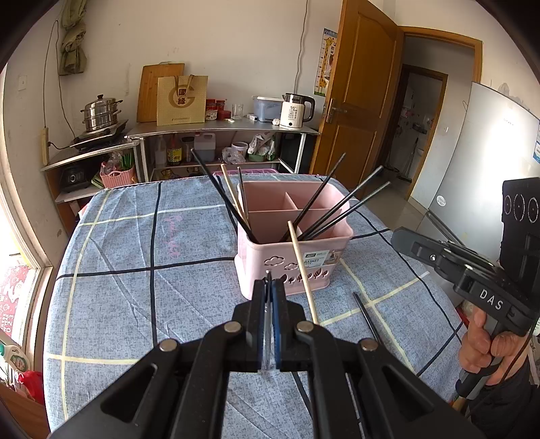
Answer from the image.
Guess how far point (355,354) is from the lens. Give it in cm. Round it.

About 7 centimetres.

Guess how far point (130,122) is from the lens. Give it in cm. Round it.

About 109 centimetres.

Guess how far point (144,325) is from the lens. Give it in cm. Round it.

About 23 centimetres.

